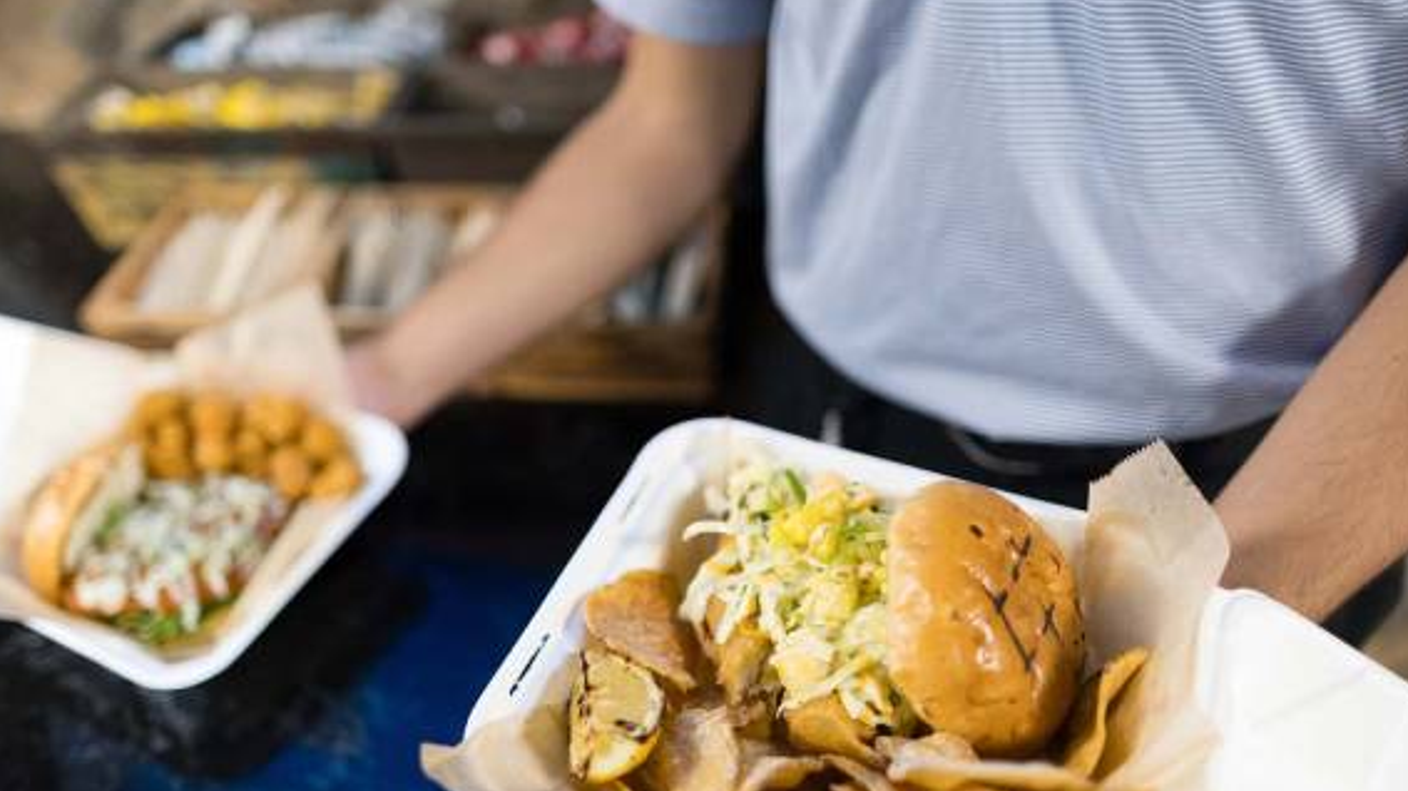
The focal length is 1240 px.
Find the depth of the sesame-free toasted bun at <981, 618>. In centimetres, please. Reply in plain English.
It's roughly 45.1 centimeters from the lens.
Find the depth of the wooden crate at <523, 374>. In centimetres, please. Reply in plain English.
It's roughly 103.8 centimeters from the lens.
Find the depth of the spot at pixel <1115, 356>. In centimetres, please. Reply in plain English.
It's roughly 64.9 centimeters from the lens.
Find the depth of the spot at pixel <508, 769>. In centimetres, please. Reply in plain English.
It's roughly 45.9 centimeters from the lens.
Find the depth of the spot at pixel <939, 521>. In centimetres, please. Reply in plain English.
It's roughly 47.0 centimeters from the lens.
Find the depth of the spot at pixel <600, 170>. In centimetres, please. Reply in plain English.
It's roughly 80.6 centimeters from the lens.
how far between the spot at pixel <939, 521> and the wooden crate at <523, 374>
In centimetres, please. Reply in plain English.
That's roughly 60.8 centimeters.
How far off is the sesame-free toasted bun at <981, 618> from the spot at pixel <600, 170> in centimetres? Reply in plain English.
About 45.7 centimeters apart.
